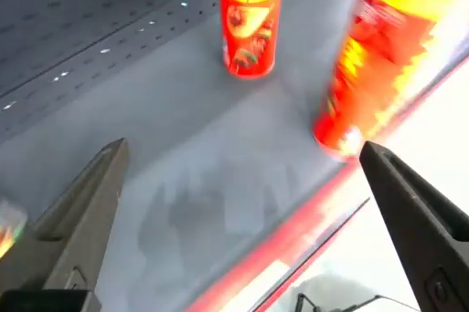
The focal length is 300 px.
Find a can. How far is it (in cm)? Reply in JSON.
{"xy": [250, 11], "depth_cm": 30.3}
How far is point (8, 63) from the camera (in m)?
0.328
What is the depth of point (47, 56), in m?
0.348
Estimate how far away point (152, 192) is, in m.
0.324
